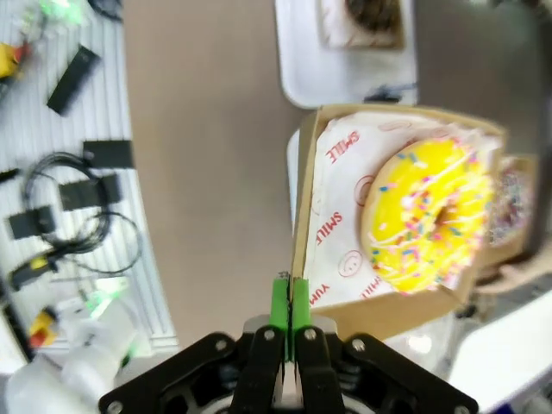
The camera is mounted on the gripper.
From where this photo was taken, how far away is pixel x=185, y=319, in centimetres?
54.7 centimetres
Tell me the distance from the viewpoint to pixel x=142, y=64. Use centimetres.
42.0 centimetres
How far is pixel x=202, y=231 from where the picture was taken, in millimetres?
507 millimetres
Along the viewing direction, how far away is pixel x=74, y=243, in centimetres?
60.6 centimetres
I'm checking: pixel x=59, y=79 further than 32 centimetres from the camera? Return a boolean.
true
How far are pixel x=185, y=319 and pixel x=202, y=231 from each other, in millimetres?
179 millimetres
